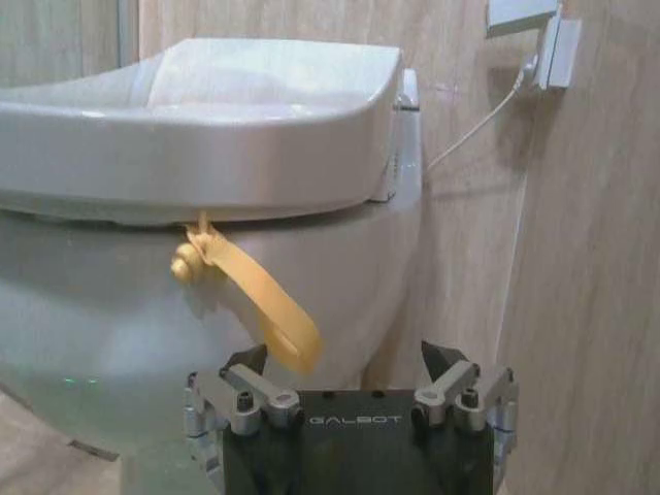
Which is further into the scene, the point at x=526, y=178 or the yellow strap located at x=269, y=295? Answer: The point at x=526, y=178 is deeper.
Which is further into the scene, the point at x=590, y=462 or the point at x=487, y=305? Answer: The point at x=487, y=305 is deeper.
Which is further into the scene, the point at x=424, y=99 or the point at x=255, y=48? Answer: The point at x=424, y=99 is deeper.
Which is further into the scene, the point at x=163, y=21 or the point at x=633, y=22? Answer: The point at x=163, y=21 is deeper.
Using depth, how far is the yellow strap located at x=269, y=295 from the point at x=487, y=305, in mm? Answer: Just about 671 mm.
